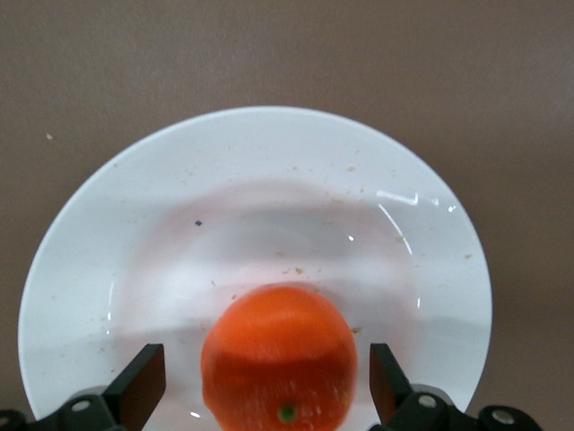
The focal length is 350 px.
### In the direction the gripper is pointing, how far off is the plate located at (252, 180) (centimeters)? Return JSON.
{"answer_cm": 1.0}

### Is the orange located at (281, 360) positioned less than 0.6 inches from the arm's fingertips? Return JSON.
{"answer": false}

